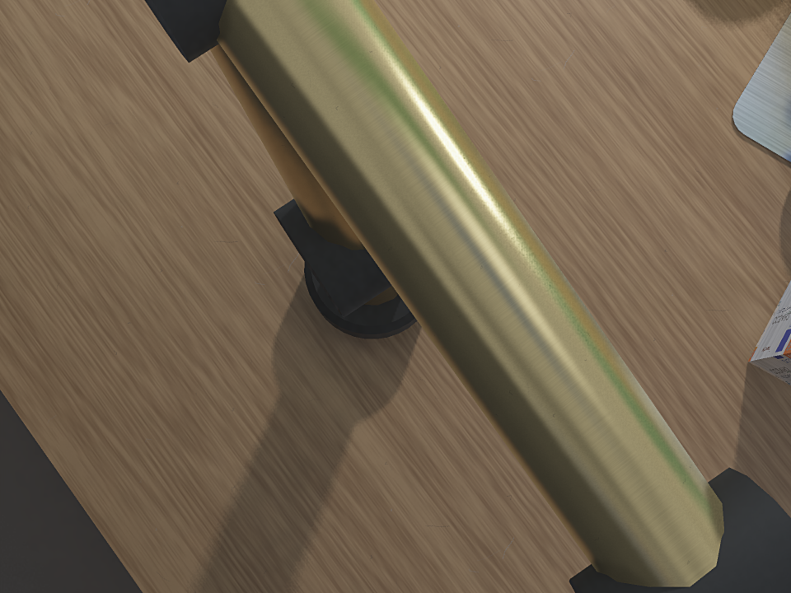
Of the spot at pixel <442, 189> and the spot at pixel <570, 261>, the one in front from the camera's view is the spot at pixel <442, 189>.
The depth of the spot at pixel <448, 376> is 57.6 centimetres.
The scene depth at the spot at pixel <644, 386> is 57.6 centimetres.
The spot at pixel <312, 280> sits 54.8 centimetres from the camera.
The spot at pixel <490, 150> sits 59.3 centimetres from the camera.
